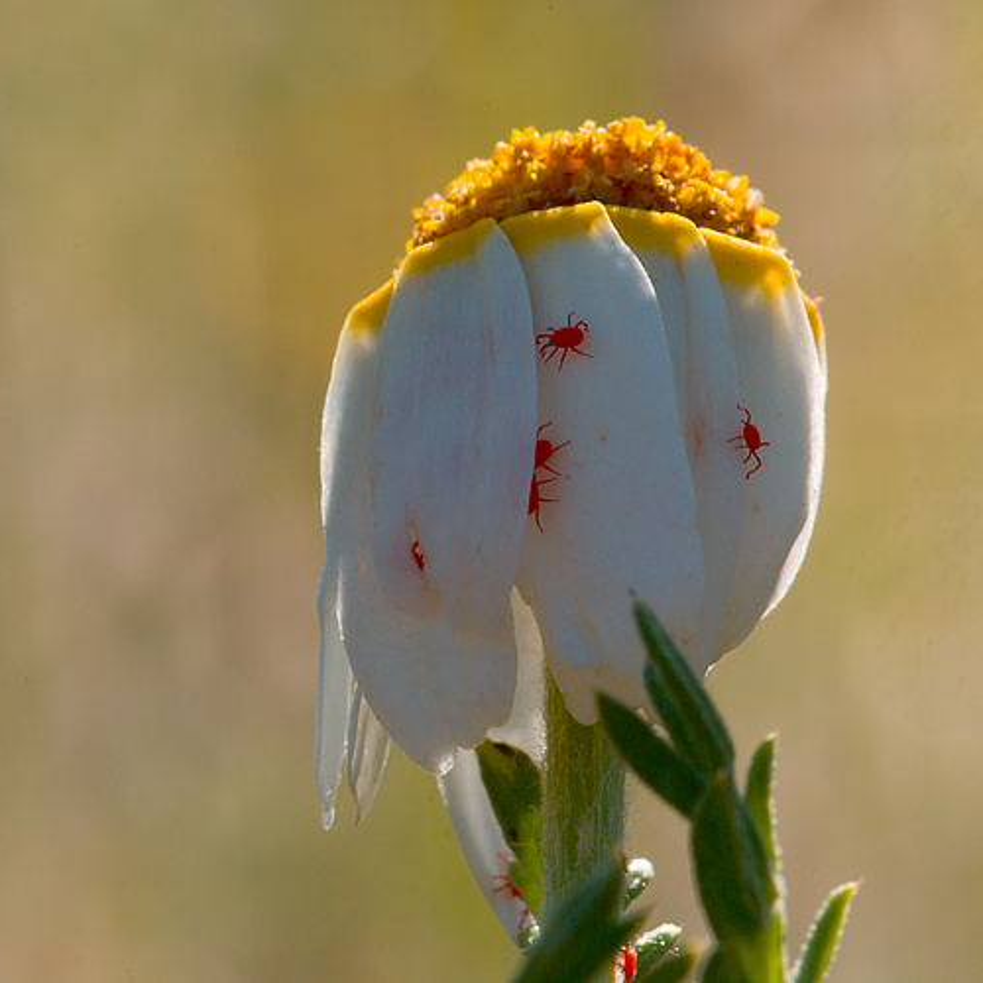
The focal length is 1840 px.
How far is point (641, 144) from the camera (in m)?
0.048
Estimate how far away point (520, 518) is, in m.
0.044
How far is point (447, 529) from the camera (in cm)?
4.4
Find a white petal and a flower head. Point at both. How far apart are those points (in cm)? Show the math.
White petal: pixel (447, 496), depth ≈ 4.4 cm
Flower head: pixel (559, 439), depth ≈ 4.5 cm
Gap across the image ≈ 0.3 cm
Depth gap = 4.5 - 4.4 = 0.1 cm
Total distance = √(gap across the image² + depth gap²) = √(0.3² + 0.1²) = 0.3 cm
